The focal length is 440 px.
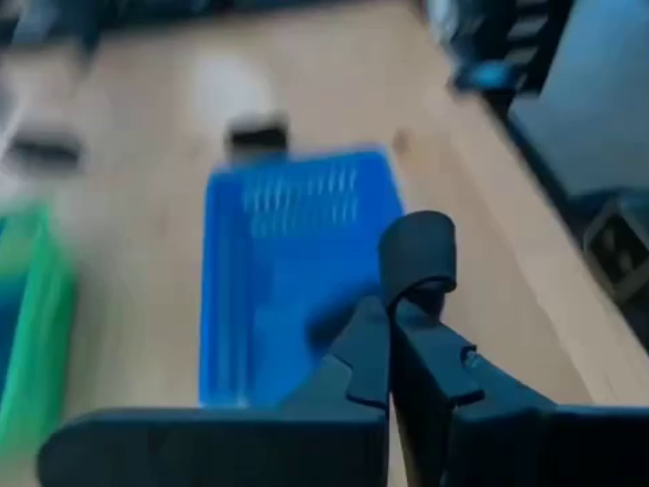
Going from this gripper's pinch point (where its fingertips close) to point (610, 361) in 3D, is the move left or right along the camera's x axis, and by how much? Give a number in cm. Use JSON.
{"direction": "right", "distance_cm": 14.8}

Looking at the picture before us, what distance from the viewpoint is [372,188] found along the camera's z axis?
0.956ft

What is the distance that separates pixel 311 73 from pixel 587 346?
338 millimetres

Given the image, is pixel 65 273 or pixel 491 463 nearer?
pixel 491 463

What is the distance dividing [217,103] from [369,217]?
0.206m

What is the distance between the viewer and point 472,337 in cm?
25.9

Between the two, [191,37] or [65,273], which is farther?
[191,37]

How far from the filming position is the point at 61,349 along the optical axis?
26.6 cm

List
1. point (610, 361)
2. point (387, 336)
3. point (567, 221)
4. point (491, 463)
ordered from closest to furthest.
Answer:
1. point (491, 463)
2. point (387, 336)
3. point (610, 361)
4. point (567, 221)

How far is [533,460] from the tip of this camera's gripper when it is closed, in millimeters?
71

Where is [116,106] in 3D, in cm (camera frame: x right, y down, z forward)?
(-19.7, -13.1, 42.6)

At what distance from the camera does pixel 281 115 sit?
0.399 metres

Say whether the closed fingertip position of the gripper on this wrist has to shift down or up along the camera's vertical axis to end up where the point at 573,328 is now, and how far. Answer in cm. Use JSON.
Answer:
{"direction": "down", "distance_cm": 3.1}

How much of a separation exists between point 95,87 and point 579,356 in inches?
18.95

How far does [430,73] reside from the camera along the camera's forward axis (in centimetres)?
41.9

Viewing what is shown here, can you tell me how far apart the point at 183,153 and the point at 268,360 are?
0.207 m

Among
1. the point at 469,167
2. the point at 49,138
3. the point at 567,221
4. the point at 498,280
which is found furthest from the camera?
the point at 49,138

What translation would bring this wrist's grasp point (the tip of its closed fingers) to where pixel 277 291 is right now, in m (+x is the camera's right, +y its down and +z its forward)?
(-0.045, 0.011, 0.179)

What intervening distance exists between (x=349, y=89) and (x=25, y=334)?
0.320m

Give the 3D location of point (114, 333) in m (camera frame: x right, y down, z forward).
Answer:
(-0.133, 0.057, 0.282)

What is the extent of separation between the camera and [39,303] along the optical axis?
245 mm

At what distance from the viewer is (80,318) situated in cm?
29.1

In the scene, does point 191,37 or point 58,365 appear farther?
point 191,37

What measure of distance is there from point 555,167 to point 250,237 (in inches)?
9.48

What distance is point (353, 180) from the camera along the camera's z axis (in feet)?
0.957

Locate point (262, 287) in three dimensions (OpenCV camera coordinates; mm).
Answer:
(-40, 29, 290)

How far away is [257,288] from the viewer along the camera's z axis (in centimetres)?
29.0
